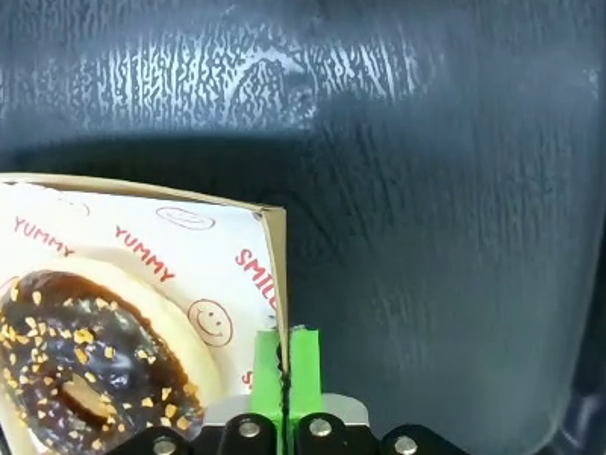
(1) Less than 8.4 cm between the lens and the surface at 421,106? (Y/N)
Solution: N
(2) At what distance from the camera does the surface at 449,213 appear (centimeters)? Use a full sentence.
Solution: From the lens, the surface at 449,213 is about 20.5 cm away.
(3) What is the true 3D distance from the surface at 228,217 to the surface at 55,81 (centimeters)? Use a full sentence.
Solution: The 3D distance between the surface at 228,217 and the surface at 55,81 comes to 10.2 cm.
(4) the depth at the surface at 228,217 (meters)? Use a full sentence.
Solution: The z-distance from the camera to the surface at 228,217 is 0.142 m.
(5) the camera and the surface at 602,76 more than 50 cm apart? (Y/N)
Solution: N
